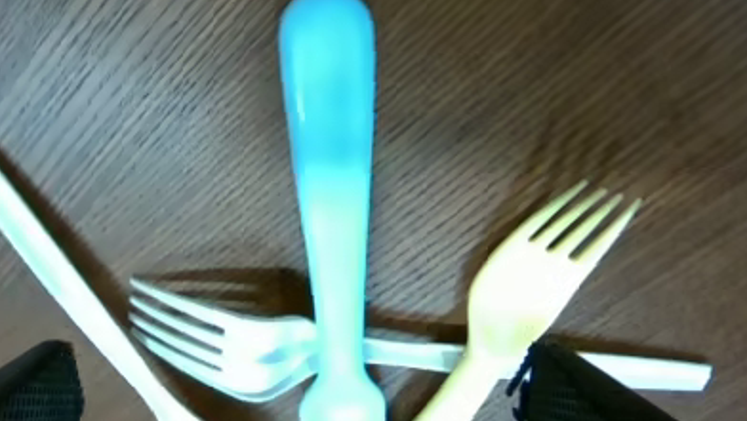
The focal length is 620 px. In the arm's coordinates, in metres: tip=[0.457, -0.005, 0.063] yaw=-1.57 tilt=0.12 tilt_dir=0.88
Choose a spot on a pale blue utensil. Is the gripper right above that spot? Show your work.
Pale blue utensil: at (328, 151)
Where the gripper would land: (325, 196)
Error right in the picture ≈ 0.001 m
Error up in the picture ≈ 0.012 m
Picture right, in the arm's axes = (cos(yaw), sin(yaw)) = (cos(-1.57), sin(-1.57)) = (0.001, -1.000)
Picture up, in the arm's axes = (-sin(yaw), cos(yaw)) = (1.000, 0.001)
Move = error right × picture right + error up × picture up = 0.001 × (0.001, -1.000) + 0.012 × (1.000, 0.001) = (0.012, -0.001) m
Goal = tip + move = (0.457, -0.005) + (0.012, -0.001) = (0.469, -0.006) m
Length of the move = √(0.012² + (-0.001)²) = 0.012 m
Lined up (within 0.02 m)? 0.012 < 0.02, so yes
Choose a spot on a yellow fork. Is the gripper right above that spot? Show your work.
Yellow fork: at (544, 275)
Where the gripper would land: (325, 196)
Error right in the picture ≈ 0.058 m
Error up in the picture ≈ -0.022 m
Picture right, in the arm's axes = (cos(yaw), sin(yaw)) = (cos(-1.57), sin(-1.57)) = (0.001, -1.000)
Picture up, in the arm's axes = (-sin(yaw), cos(yaw)) = (1.000, 0.001)
Move = error right × picture right + error up × picture up = 0.058 × (0.001, -1.000) + (-0.022) × (1.000, 0.001) = (-0.022, -0.058) m
Goal = tip + move = (0.457, -0.005) + (-0.022, -0.058) = (0.435, -0.063) m
Length of the move = √((-0.022)² + (-0.058)²) = 0.062 m
Lined up (within 0.02 m)? 0.062 ≥ 0.02, so no
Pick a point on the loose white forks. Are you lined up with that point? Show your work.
Loose white forks: at (212, 341)
Where the gripper would land: (325, 196)
Error right in the picture ≈ -0.029 m
Error up in the picture ≈ -0.044 m
Picture right, in the arm's axes = (cos(yaw), sin(yaw)) = (cos(-1.57), sin(-1.57)) = (0.001, -1.000)
Picture up, in the arm's axes = (-sin(yaw), cos(yaw)) = (1.000, 0.001)
Move = error right × picture right + error up × picture up = -0.029 × (0.001, -1.000) + (-0.044) × (1.000, 0.001) = (-0.044, 0.029) m
Goal = tip + move = (0.457, -0.005) + (-0.044, 0.029) = (0.413, 0.024) m
Length of the move = √((-0.044)² + 0.029²) = 0.053 m
Lined up (within 0.02 m)? 0.053 ≥ 0.02, so no
